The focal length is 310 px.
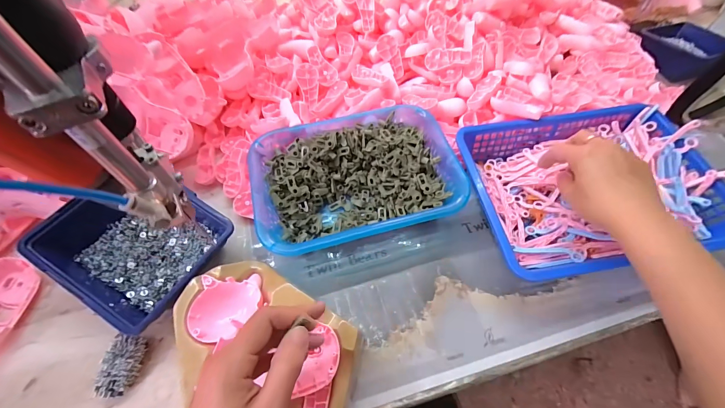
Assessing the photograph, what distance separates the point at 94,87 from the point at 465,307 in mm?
366

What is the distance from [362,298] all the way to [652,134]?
449 mm

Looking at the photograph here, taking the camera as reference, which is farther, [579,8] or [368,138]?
[579,8]

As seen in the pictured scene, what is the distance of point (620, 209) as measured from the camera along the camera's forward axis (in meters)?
0.279

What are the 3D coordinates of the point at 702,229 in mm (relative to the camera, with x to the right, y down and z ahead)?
(405, 30, 368)

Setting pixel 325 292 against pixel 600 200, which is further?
pixel 325 292

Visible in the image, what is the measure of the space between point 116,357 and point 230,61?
425 mm

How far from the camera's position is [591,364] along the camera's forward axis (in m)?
0.940

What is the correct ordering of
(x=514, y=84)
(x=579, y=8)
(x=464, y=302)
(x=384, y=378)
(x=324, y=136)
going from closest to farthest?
1. (x=384, y=378)
2. (x=464, y=302)
3. (x=324, y=136)
4. (x=514, y=84)
5. (x=579, y=8)

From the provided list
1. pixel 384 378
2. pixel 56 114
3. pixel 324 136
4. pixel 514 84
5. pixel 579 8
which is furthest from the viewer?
pixel 579 8

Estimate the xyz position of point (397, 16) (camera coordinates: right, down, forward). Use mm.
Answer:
(57, -303, 500)

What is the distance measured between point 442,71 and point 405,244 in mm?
275

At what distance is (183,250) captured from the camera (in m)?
0.380

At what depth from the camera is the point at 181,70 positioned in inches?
16.52

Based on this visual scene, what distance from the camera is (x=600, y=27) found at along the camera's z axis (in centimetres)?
54.6

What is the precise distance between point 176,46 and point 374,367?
49.6 cm

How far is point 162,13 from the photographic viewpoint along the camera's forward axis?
0.444 meters

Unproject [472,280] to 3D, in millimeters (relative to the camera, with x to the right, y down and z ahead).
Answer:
(133, 92, 374)

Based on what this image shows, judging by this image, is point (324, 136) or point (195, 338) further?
point (324, 136)

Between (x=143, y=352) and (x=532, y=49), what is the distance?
2.292ft

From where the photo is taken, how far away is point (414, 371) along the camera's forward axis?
0.323 meters

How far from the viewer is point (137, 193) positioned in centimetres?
16.6

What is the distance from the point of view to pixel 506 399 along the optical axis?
89.5 centimetres
